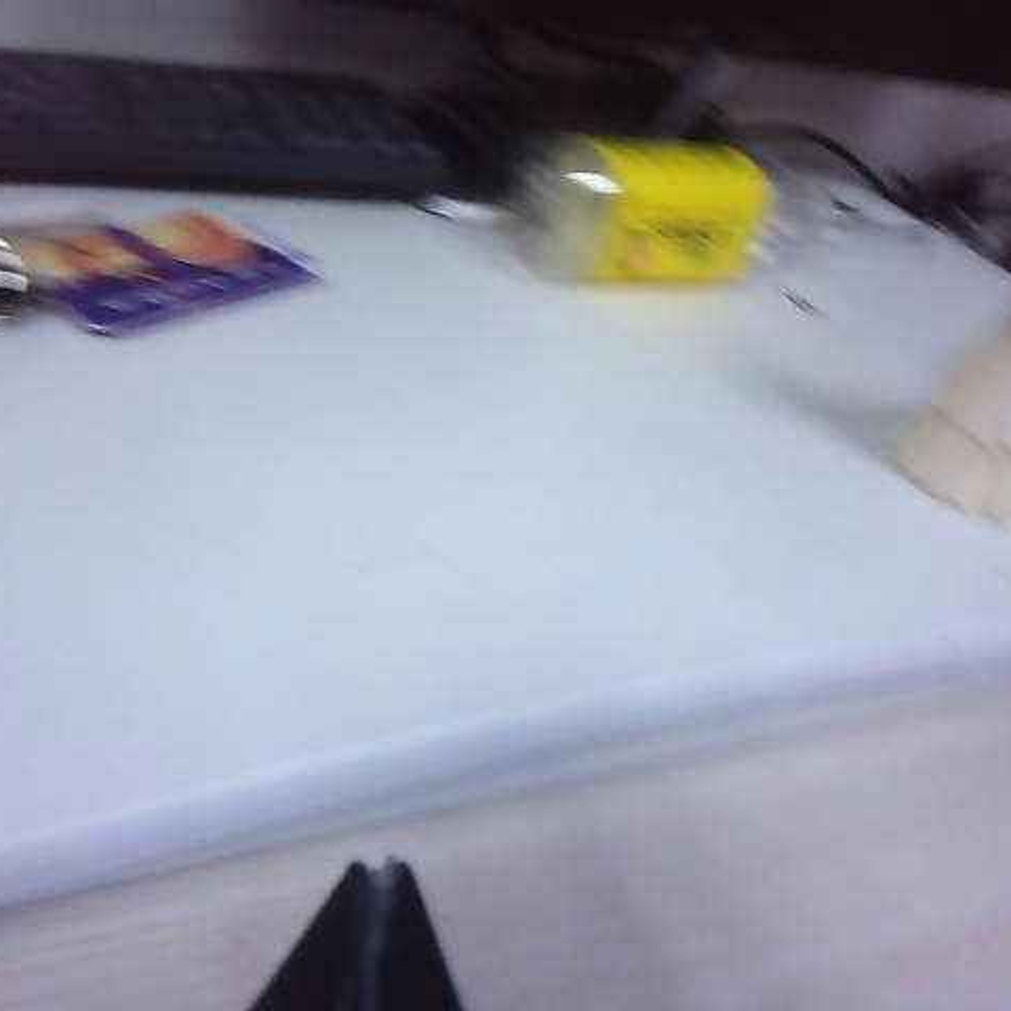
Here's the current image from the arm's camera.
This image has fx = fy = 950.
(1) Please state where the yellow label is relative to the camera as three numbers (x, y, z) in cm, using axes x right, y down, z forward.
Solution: (9.2, -12.9, 43.1)
